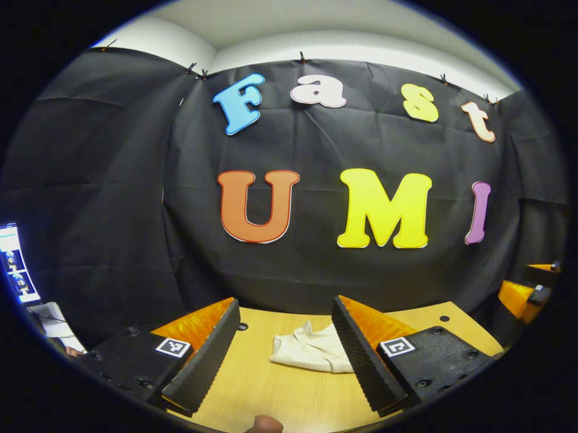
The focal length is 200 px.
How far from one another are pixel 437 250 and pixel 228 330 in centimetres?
78.4

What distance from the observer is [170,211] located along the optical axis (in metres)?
0.719

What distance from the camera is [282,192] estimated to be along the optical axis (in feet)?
2.165

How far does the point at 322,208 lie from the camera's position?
2.108 feet

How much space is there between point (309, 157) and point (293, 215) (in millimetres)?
235

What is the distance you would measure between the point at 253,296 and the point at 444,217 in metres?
0.837

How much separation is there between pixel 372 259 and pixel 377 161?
0.394 meters

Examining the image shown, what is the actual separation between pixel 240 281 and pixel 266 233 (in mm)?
253

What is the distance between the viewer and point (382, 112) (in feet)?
1.880

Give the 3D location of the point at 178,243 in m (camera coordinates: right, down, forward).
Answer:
(-0.486, 0.134, 0.740)

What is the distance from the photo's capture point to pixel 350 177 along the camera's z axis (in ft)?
2.030

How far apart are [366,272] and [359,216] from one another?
0.231 m

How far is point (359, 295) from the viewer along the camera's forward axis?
0.639 metres

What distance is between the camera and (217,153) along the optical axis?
695mm

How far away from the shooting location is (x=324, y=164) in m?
0.631

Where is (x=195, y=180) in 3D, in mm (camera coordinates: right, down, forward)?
(-376, -168, 699)

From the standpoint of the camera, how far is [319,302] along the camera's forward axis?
66.6cm

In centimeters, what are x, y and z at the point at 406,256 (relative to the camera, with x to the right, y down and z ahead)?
(43.1, 16.5, 60.2)
